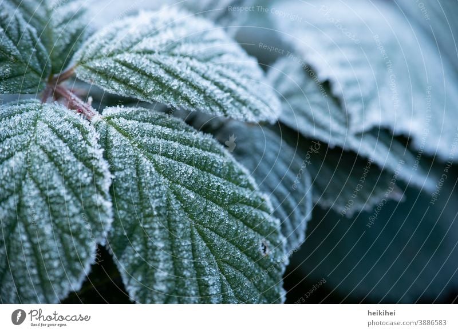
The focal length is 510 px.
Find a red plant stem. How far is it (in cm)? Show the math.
Pixel: (74, 102)
Endpoints: (55, 87), (93, 116)
Size in pixels = √((93 - 55)² + (116 - 87)²) = 48 px
Actual size ≈ 1.2 cm
Depth = focal length × actual size / size in pixels = 510 × 1.2 / 48 = 12.8 cm
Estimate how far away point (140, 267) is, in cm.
11.6
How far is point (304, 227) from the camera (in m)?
0.143
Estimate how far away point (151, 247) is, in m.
0.117
